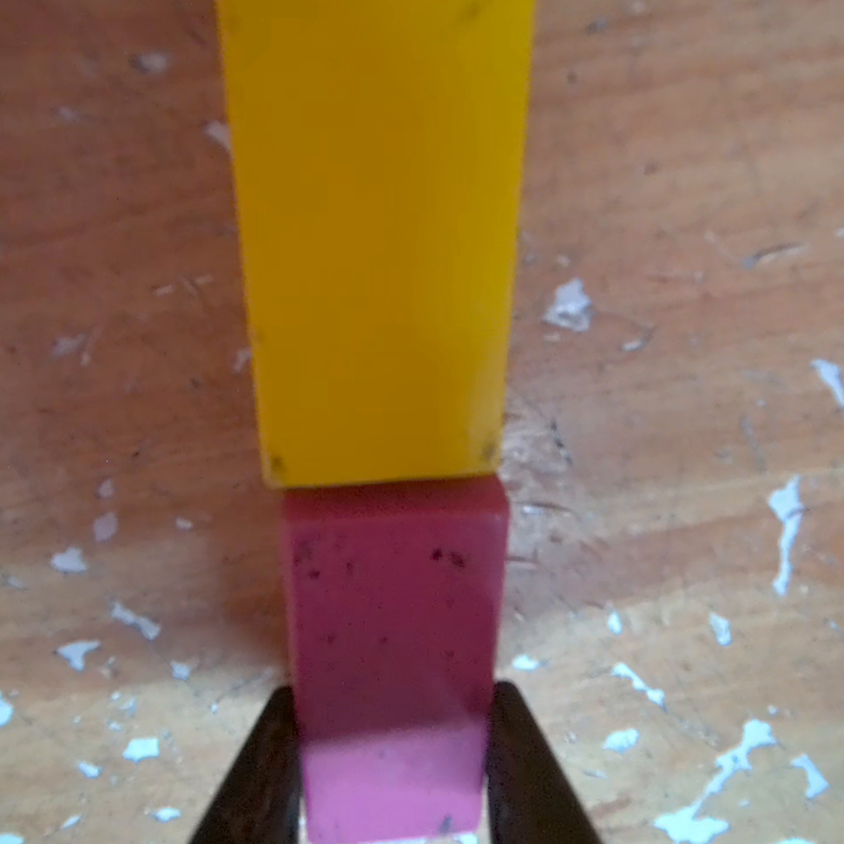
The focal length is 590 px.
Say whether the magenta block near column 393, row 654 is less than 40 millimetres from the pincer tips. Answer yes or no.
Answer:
yes
